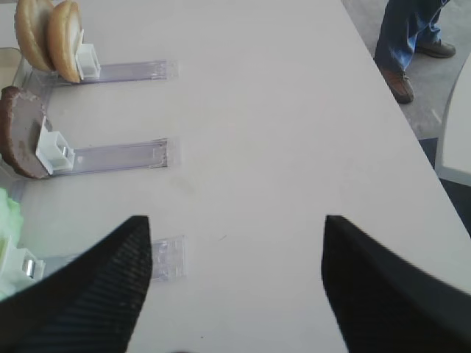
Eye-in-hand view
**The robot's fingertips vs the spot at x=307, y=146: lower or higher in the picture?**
In the picture, the robot's fingertips appear lower than the spot at x=307, y=146.

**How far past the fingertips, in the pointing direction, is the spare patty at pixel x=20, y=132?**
8.5 inches forward.

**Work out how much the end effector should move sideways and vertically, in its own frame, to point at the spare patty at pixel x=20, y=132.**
Move the gripper 7.7 inches to the left and 1.0 inches down.

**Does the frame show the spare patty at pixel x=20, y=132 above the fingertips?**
Yes.

